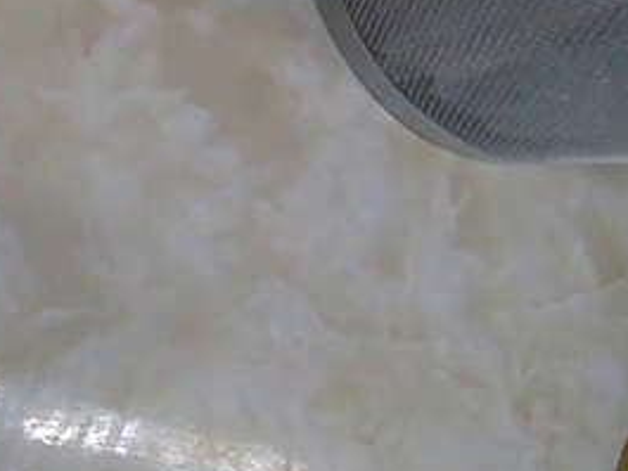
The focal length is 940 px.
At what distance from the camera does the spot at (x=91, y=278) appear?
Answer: 12.8 inches
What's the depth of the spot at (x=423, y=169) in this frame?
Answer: 16.2 inches
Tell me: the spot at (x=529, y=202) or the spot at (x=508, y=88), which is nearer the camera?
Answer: the spot at (x=508, y=88)
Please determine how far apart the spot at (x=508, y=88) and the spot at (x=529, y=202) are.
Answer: 4.4 inches
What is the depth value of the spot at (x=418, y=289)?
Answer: 16.1 inches
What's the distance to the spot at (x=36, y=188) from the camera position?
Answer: 12.3 inches
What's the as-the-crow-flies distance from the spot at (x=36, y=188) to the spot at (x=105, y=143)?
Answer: 1.2 inches
